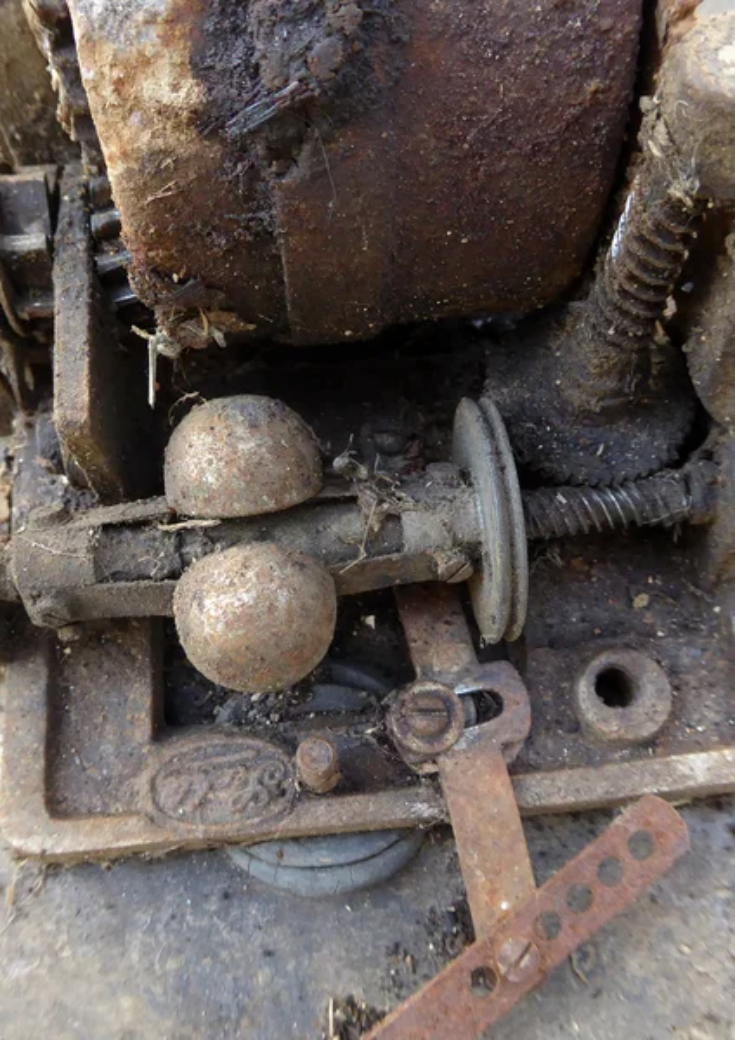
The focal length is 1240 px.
The maximum extent of the rusted metal block at (96, 368) is roughly four centimetres.
The width across the metal shaft at (318, 527) works out to one centimetre.
The span of the threaded screw at (619, 505) along its longest direction is two centimetres.
Judging from the image, the metal shaft at (318, 527) is about seven centimetres long.
